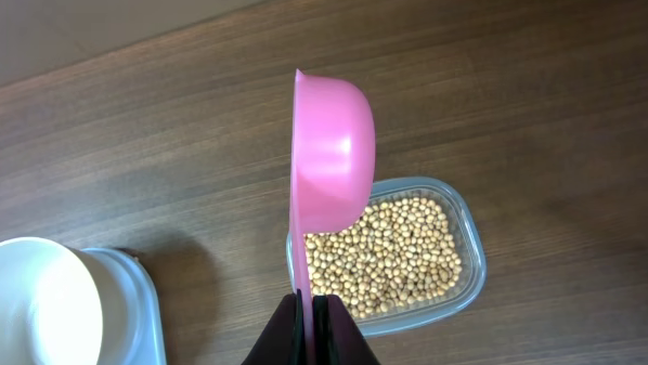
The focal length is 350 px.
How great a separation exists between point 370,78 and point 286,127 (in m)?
0.113

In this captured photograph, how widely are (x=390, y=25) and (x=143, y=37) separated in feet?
1.059

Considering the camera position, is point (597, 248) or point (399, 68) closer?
point (597, 248)

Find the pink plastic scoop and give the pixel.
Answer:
(333, 151)

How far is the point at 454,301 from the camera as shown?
0.288 m

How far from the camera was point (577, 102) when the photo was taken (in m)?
0.380

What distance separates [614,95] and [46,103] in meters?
0.687

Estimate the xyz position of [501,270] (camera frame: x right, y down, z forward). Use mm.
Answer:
(175, 87, 350)

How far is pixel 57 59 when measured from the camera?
1.487 ft

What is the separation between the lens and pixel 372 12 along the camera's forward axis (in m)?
0.433

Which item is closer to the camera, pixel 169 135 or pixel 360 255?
pixel 360 255

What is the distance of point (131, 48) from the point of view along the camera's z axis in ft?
1.513

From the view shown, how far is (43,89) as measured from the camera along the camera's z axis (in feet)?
1.517

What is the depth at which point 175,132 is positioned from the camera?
425 mm

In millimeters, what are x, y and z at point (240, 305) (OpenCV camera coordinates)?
(-89, 131, 369)

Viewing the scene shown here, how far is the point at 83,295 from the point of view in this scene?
1.133 feet

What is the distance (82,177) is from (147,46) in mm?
190
